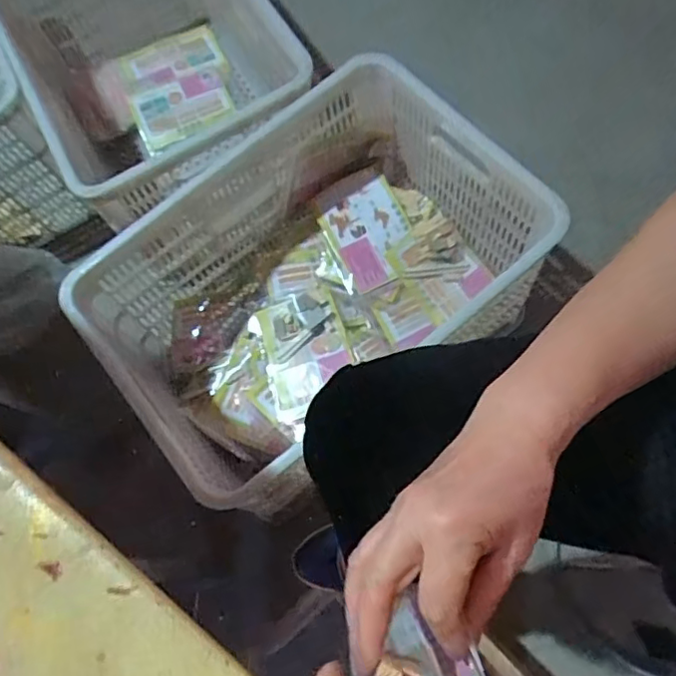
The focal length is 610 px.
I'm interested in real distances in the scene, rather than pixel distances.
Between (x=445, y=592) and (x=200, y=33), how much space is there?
135.7 centimetres

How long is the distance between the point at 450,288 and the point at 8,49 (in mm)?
763

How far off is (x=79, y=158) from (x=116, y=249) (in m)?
0.285

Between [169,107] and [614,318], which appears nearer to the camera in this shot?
[614,318]

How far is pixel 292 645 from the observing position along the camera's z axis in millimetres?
813

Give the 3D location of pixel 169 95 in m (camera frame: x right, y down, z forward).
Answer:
(-0.363, -0.520, 1.314)

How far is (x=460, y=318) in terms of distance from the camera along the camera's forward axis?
775 millimetres

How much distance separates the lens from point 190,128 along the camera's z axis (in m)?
1.343

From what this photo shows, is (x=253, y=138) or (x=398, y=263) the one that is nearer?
(x=253, y=138)

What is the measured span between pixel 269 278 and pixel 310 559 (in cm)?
49.3

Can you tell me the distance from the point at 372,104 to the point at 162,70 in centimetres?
50.9

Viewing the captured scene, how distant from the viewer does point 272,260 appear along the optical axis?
107.7 centimetres

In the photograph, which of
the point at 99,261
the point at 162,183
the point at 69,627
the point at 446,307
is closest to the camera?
the point at 69,627

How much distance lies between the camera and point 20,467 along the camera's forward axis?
1.096 ft

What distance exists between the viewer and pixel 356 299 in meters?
1.053

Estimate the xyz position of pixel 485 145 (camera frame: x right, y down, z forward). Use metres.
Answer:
(0.228, -0.299, 0.961)

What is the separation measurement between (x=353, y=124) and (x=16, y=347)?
69.5cm

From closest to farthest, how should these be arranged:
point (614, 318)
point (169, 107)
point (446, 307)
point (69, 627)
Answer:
point (69, 627)
point (614, 318)
point (446, 307)
point (169, 107)

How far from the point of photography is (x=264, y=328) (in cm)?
106.8

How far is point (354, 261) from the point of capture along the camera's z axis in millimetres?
1065

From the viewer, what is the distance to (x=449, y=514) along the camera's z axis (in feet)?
0.962

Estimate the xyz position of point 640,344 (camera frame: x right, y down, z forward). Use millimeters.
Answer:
(179, 4, 364)
